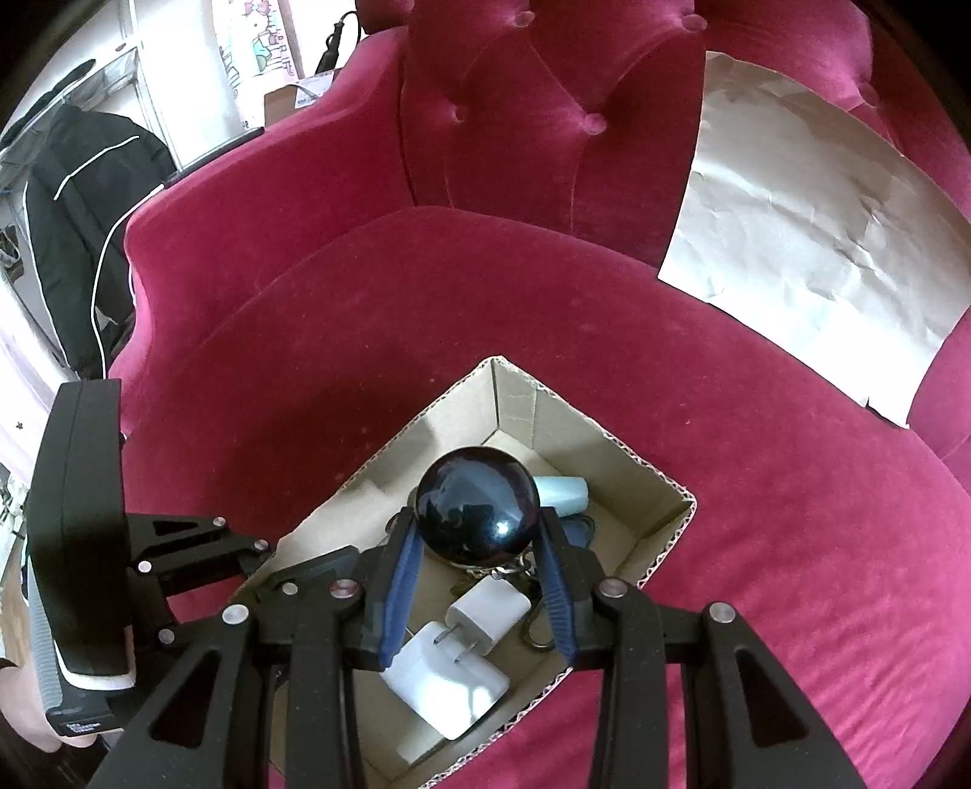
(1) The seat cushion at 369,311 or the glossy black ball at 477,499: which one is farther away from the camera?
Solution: Measured from the camera, the farther of the seat cushion at 369,311 and the glossy black ball at 477,499 is the seat cushion.
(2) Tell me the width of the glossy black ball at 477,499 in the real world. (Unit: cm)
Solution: The physical width of the glossy black ball at 477,499 comes out to 3.5 centimetres.
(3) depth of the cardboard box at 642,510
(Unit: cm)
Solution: The cardboard box at 642,510 is at a depth of 16.6 centimetres.
